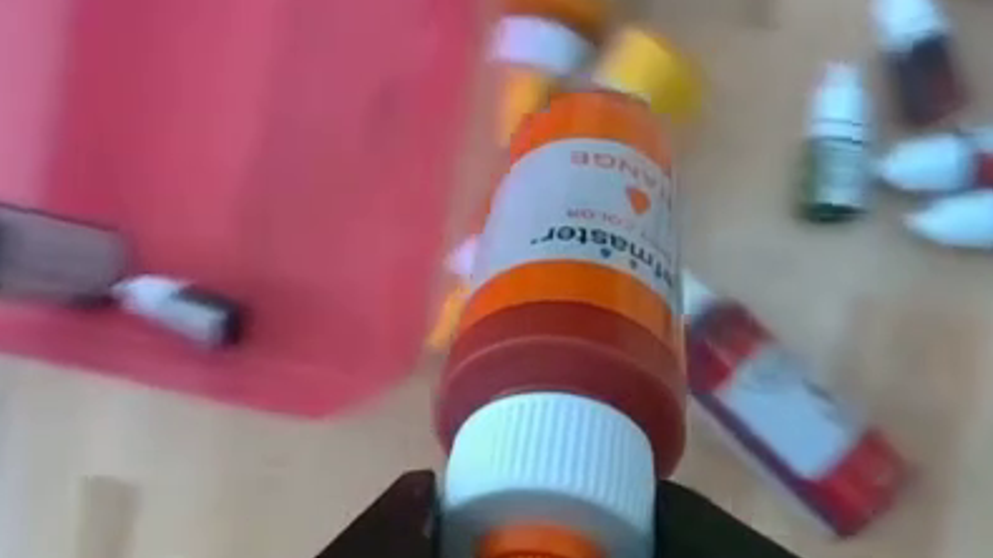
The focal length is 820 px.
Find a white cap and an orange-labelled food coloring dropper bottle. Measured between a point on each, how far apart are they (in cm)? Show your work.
White cap: at (551, 456), depth ≈ 9.0 cm
Orange-labelled food coloring dropper bottle: at (561, 393), depth ≈ 10.0 cm
Gap across the image ≈ 0.7 cm
Depth gap = 10.0 - 9.0 = 1.0 cm
Distance = √(gap across the image² + depth gap²) = √(0.7² + 1.0²) = 1.2 cm
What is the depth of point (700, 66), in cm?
27.4
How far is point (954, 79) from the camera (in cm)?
24.4
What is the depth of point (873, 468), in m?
0.24
